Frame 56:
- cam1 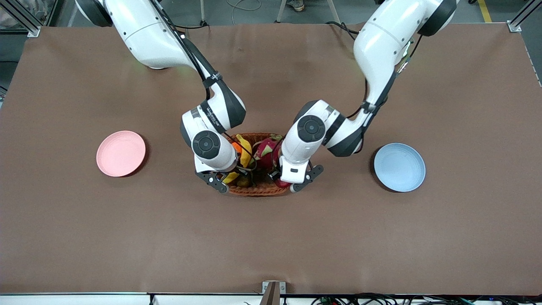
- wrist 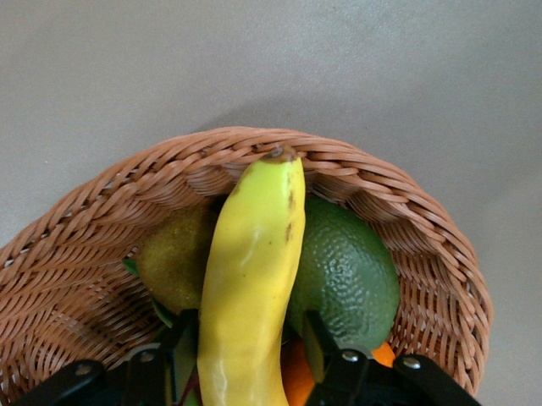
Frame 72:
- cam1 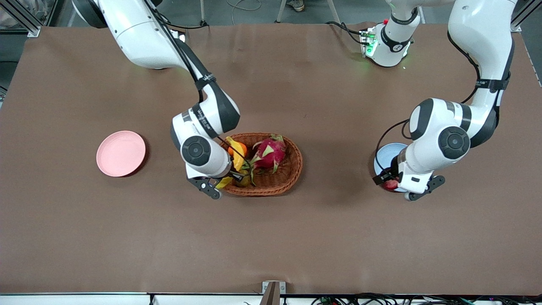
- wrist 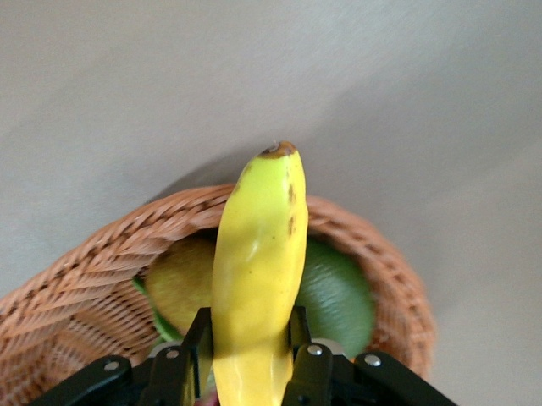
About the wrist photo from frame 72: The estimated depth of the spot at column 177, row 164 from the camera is 23.5 cm.
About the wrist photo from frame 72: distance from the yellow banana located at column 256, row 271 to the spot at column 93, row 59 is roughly 18.5 cm
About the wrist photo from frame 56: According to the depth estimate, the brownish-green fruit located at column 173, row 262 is 16.5 cm from the camera.
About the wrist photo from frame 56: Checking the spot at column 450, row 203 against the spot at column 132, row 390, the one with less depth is the spot at column 132, row 390.
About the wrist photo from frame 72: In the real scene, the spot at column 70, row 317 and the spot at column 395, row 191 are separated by 26.2 cm, point to point.
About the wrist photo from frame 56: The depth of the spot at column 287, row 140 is 13.4 cm.
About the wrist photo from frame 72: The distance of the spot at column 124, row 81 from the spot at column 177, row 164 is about 6.5 cm.
